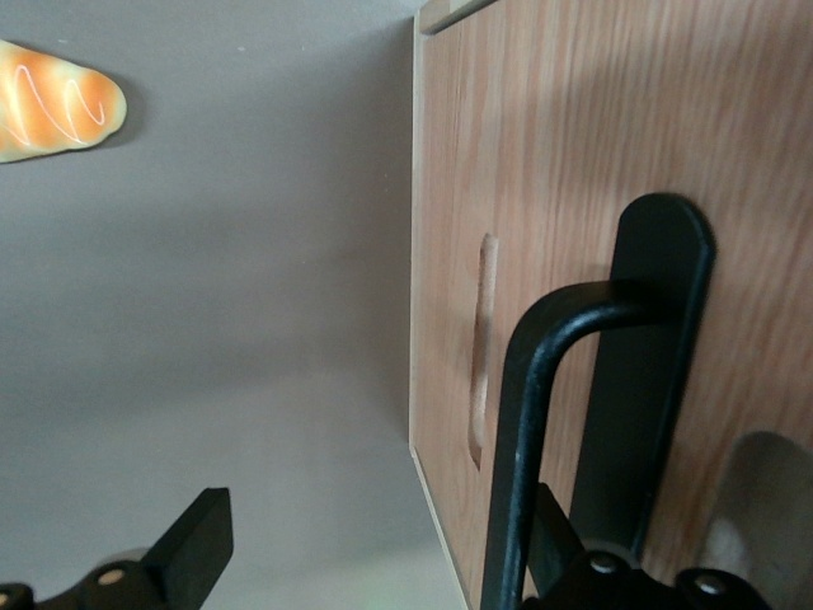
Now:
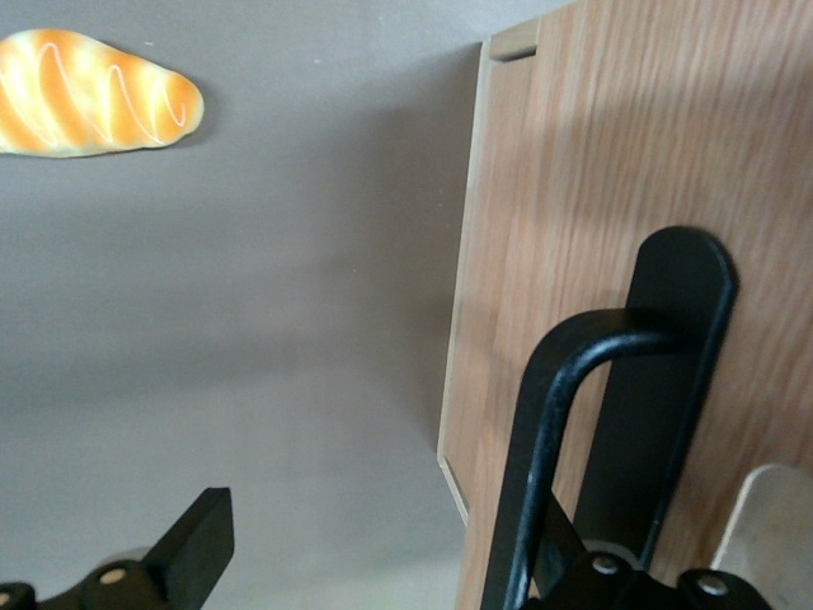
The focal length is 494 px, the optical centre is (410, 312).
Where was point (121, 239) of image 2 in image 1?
[60, 244]
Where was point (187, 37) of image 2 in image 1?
[102, 32]
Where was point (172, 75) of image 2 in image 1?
[86, 72]
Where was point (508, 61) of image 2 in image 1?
[434, 34]
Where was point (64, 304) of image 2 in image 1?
[10, 312]
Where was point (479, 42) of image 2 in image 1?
[411, 17]
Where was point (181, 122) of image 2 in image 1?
[100, 121]
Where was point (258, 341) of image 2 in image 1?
[212, 339]
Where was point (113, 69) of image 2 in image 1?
[20, 69]
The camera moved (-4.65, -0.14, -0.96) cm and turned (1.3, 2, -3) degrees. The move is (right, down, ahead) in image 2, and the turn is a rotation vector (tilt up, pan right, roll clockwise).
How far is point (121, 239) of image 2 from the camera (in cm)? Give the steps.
Match in image 1: (60, 244)
Lens distortion: small
Corrected for the turn = (60, 244) rotated by (-1.3, -2, 3) degrees = (39, 235)
Disparity in x = 39 - 121 = -82 px
Pixels from centre = 39 - 410 = -371 px
Depth = (focal length * move right - pixels from centre * move ahead) / disparity = (494 * (-4.65) - (-371) * (-0.96)) / (-82) = (-2297.1 - 356.16) / (-82) = -2653.26 / (-82) = 32.4 cm
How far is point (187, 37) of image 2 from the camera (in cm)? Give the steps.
Match in image 1: (102, 32)
Lens distortion: small
Corrected for the turn = (102, 32) rotated by (-1.3, -2, 3) degrees = (97, 24)
Disparity in x = 97 - 187 = -90 px
Pixels from centre = 97 - 410 = -313 px
Depth = (focal length * move right - pixels from centre * move ahead) / disparity = (494 * (-4.65) - (-313) * (-0.96)) / (-90) = (-2297.1 - 300.48) / (-90) = -2597.58 / (-90) = 28.9 cm
